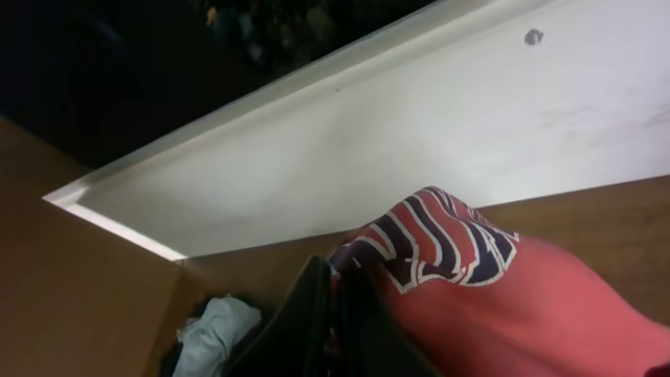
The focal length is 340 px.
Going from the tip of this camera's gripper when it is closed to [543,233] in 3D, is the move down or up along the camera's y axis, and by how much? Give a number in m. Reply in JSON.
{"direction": "down", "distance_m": 0.042}

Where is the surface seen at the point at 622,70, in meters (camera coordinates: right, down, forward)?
(0.340, -0.137, 0.394)

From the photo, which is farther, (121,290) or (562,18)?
(121,290)

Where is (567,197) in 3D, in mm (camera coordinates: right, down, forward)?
(407, 17, 582)

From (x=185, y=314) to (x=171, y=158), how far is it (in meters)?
0.516

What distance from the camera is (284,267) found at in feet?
2.790

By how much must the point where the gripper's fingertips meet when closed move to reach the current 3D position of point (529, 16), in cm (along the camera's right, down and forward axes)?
(21.1, -21.8, 26.5)

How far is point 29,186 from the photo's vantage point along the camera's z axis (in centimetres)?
82.3

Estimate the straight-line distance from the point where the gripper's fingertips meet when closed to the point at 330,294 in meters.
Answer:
0.023

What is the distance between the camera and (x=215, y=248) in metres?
1.010

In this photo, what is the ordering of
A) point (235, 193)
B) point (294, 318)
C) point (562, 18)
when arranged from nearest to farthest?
point (294, 318), point (562, 18), point (235, 193)

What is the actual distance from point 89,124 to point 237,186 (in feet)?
1.590

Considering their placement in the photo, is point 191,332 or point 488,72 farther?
point 191,332

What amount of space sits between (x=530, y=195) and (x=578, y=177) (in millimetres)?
79

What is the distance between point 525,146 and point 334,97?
297 mm

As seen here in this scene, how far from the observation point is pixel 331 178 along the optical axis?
25.31 inches

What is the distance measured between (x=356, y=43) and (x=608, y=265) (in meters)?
0.490

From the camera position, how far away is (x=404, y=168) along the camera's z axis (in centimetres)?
59.0

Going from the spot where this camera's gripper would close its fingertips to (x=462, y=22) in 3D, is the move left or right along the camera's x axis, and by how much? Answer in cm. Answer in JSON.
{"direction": "right", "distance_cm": 14.7}

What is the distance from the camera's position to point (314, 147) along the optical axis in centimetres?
57.4

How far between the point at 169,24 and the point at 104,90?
28.0 cm

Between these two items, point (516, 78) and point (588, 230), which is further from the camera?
point (588, 230)

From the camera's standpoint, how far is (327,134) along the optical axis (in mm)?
546

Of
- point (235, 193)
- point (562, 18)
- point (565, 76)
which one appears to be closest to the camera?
point (562, 18)

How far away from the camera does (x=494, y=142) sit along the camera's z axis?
516mm

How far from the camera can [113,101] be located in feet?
2.849

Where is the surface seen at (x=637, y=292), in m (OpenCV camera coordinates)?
(0.422, 0.145, 0.466)
